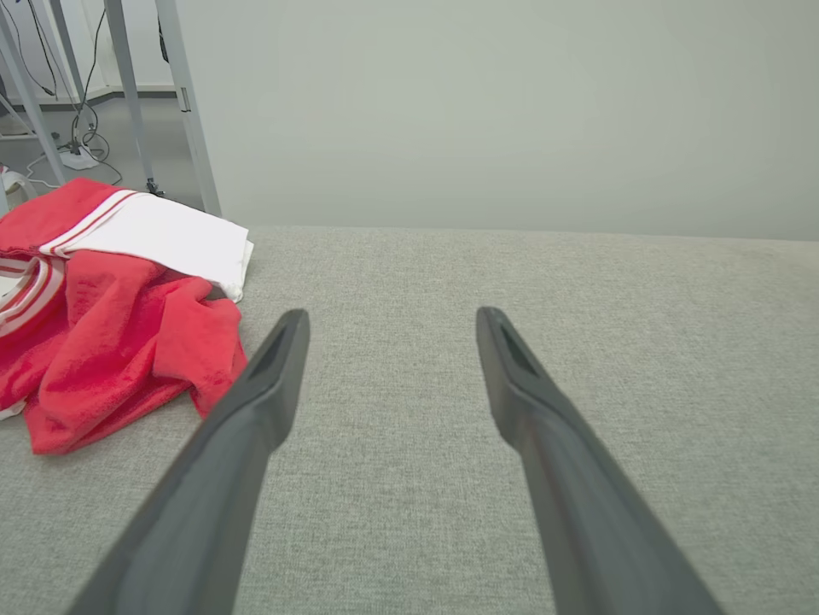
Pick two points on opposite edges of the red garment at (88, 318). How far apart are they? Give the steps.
Physical span ≈ 10.5 cm
Opposite edges: (72, 255), (117, 429)
Span in the image = √((117 − 72)² + (429 − 255)²) = 180 px
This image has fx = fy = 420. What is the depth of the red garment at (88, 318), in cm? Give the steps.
Depth = focal length × physical span ÷ span in the image = 420 × 10.5 ÷ 180 = 24.5 cm
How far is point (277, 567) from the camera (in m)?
0.17
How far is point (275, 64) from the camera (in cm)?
54.3
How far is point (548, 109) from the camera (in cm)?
54.3
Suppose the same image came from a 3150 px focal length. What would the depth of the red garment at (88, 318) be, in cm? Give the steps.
Depth = focal length × physical span ÷ span in the image = 3150 × 10.5 ÷ 180 = 183.8 cm
